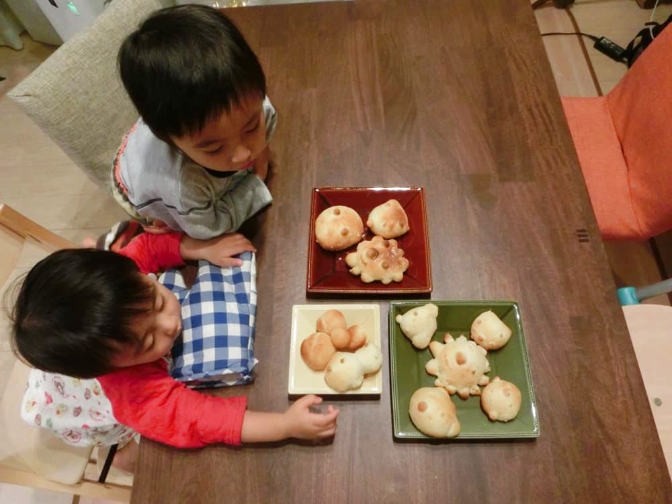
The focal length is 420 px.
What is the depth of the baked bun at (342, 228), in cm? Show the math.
Opposite edges: (314, 228), (364, 228)
Actual span ~ 10.6 cm
Span in the image = 364 - 314 = 50 px
Distance = focal length * actual span / span in the image = 420 * 10.6 / 50 = 89.0 cm
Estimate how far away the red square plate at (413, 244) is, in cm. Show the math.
Opposite edges: (307, 241), (429, 241)
Actual span ~ 26.0 cm
Span in the image = 429 - 307 = 122 px
Distance = focal length * actual span / span in the image = 420 * 26.0 / 122 = 89.5 cm
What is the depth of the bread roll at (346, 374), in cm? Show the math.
Opposite edges: (341, 351), (341, 393)
Actual span ~ 7.4 cm
Span in the image = 393 - 351 = 42 px
Distance = focal length * actual span / span in the image = 420 * 7.4 / 42 = 74.0 cm
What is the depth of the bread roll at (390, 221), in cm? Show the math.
Opposite edges: (370, 230), (406, 212)
Actual span ~ 8.5 cm
Span in the image = sqrt((406 - 370)**2 + (230 - 212)**2) = 40 px
Distance = focal length * actual span / span in the image = 420 * 8.5 / 40 = 89.2 cm
